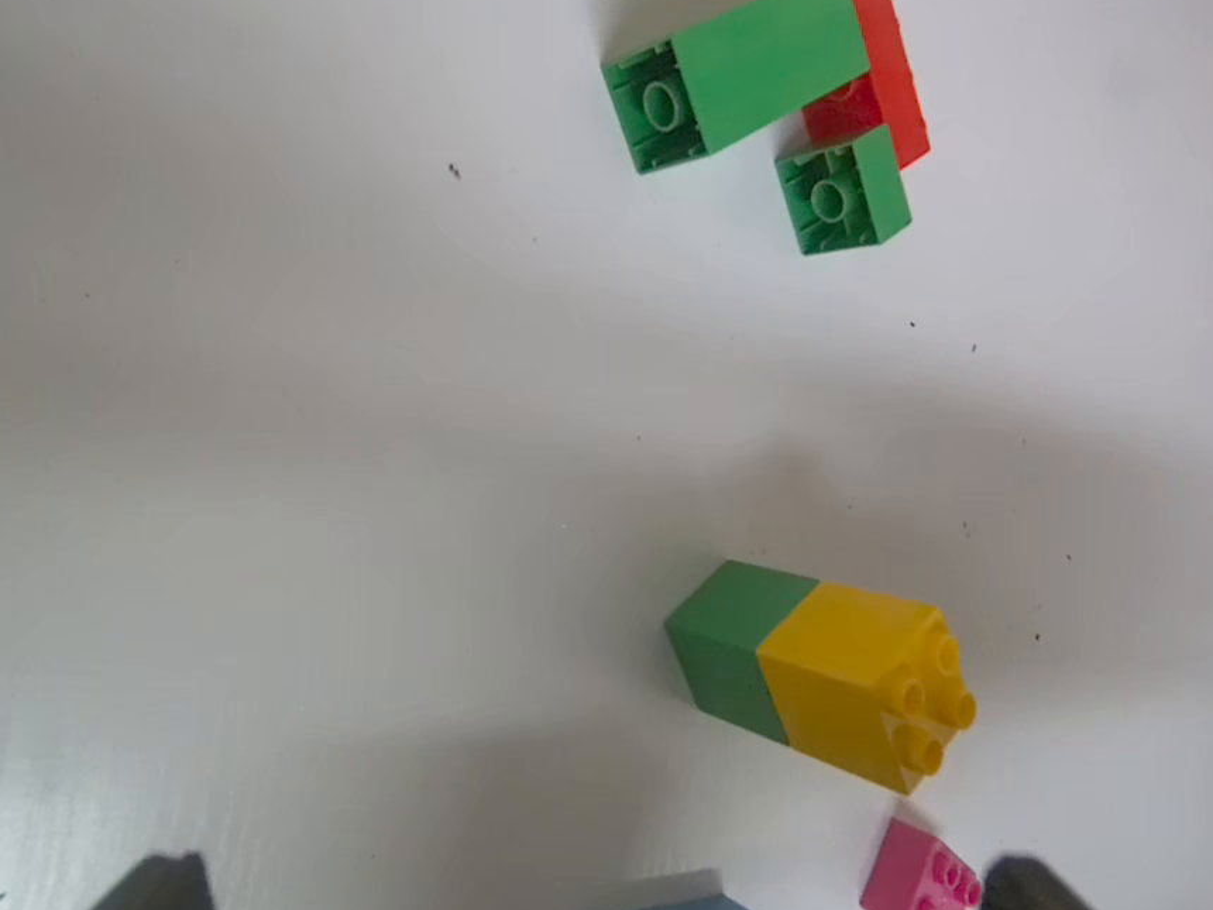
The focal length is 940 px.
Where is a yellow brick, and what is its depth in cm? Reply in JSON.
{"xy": [856, 659], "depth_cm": 23.3}
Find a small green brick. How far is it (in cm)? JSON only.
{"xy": [846, 201], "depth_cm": 29.4}
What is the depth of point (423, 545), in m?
0.234
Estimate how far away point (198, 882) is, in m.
0.093
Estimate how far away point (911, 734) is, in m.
0.228
